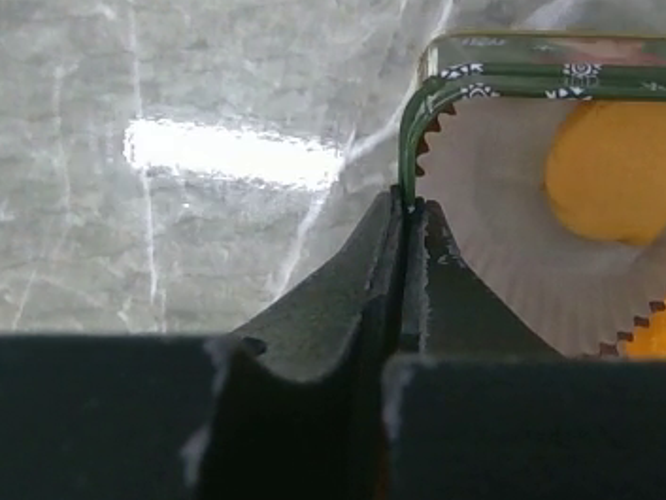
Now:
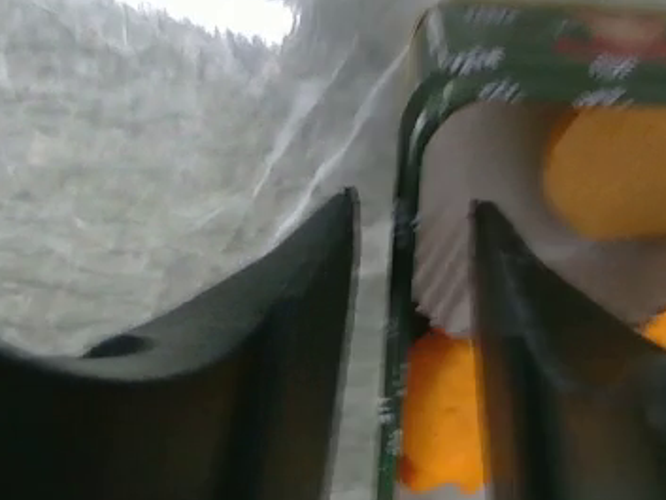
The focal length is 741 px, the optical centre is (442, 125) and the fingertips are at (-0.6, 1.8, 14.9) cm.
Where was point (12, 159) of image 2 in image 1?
[188, 7]
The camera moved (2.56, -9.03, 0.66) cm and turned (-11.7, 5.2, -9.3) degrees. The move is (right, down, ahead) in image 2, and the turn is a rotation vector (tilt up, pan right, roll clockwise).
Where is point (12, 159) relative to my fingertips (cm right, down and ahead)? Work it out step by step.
Same point in image 1: (188, 7)
Lens distortion: small
With the camera's turn undone = (188, 7) rotated by (11.7, -5.2, 9.3) degrees = (129, -213)
Disparity in y = -213 - 159 = -372 px
Pixels from centre = -213 - 125 = -338 px
Depth = (focal length · move down - pixels from centre · move ahead) / disparity = (741 · (-9.03) - (-338) · 0.66) / (-372) = (-6691.23 - (-223.08)) / (-372) = -6468.15 / (-372) = 17.4 cm
Right of the camera = (x - centre x) · depth / focal length = (12 - 442) · 17.4 / 741 = -10.1 cm
Down from the camera = (y - centre y) · depth / focal length = (159 - 125) · 17.4 / 741 = 0.8 cm
From the fingertips = (right, down, depth) - fingertips = (-10.1, 0.8, 17.4) - (-0.6, 1.8, 14.9) = (-9.5, -1.0, 2.5) cm
Between the fingers? no
